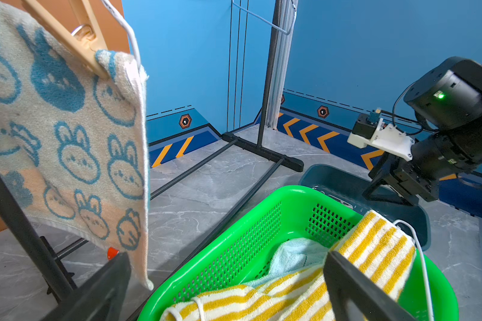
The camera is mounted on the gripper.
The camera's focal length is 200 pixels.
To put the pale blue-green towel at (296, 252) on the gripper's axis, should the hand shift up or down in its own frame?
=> down
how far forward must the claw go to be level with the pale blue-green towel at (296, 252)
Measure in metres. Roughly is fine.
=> 0.20
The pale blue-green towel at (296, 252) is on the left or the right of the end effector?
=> right
